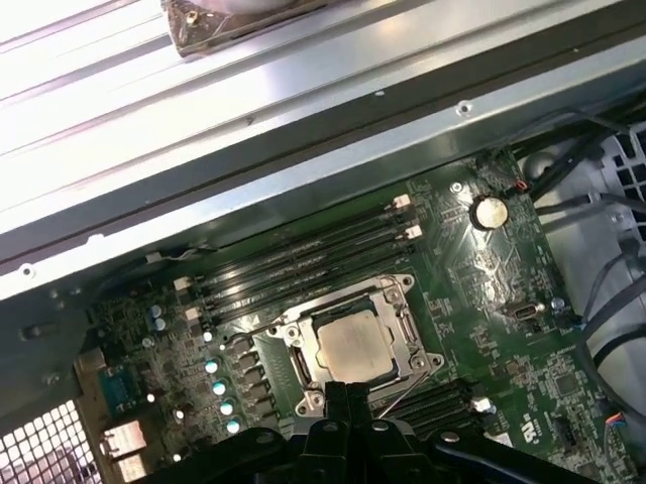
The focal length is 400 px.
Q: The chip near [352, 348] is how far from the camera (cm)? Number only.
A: 25.5
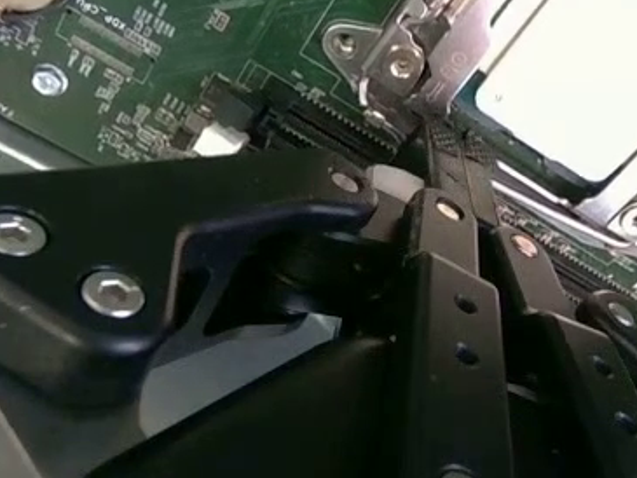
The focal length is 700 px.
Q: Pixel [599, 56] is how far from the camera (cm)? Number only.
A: 13.7
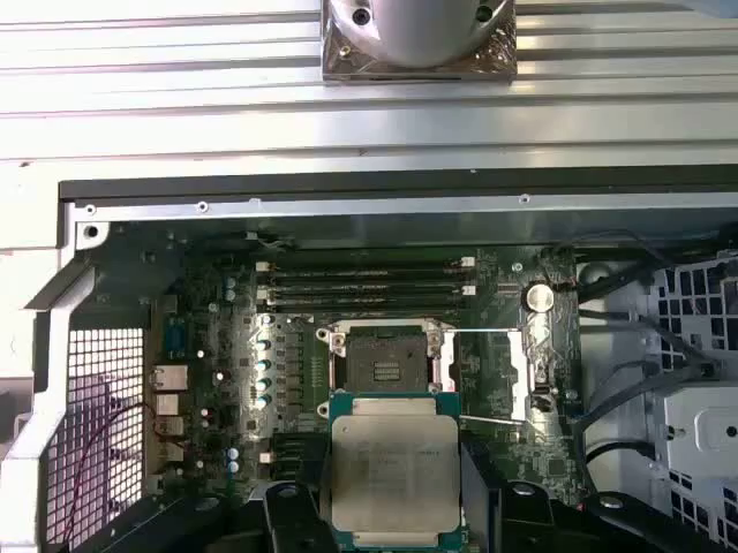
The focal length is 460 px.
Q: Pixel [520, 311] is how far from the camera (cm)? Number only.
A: 33.8
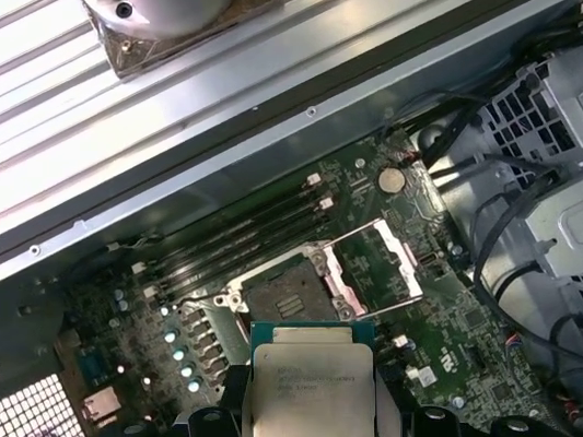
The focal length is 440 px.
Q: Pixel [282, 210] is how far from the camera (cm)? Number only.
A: 33.8
